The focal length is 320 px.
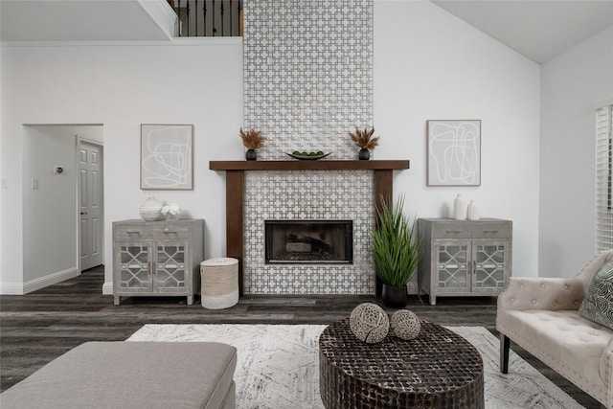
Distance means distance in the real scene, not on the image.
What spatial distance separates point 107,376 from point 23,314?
290 cm

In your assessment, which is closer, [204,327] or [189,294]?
[204,327]

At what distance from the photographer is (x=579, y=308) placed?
184 cm

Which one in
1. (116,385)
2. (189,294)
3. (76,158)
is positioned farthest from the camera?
(76,158)

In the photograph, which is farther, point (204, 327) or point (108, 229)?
point (108, 229)

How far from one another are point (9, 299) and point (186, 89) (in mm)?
3091

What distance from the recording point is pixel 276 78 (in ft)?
12.2

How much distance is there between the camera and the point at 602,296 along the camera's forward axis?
169 centimetres

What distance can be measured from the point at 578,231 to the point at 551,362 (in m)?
2.29

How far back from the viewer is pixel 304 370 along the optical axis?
2.05m

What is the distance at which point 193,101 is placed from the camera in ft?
12.4

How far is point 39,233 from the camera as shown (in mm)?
4000

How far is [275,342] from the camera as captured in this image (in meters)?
2.44

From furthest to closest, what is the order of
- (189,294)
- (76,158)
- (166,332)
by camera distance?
(76,158) → (189,294) → (166,332)

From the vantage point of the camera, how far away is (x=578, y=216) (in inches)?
126

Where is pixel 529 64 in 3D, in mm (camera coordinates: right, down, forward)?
(2596, -1630, 3725)

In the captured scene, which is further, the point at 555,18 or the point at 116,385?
the point at 555,18

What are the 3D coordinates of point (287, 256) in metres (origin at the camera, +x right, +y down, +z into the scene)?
(-0.22, 0.61, 3.79)

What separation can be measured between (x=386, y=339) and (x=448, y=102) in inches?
122

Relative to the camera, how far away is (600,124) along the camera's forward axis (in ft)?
9.82

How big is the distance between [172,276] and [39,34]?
308 cm

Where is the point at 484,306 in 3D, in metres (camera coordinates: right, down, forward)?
(1.84, 1.05, 3.30)

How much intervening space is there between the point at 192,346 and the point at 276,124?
9.23 feet
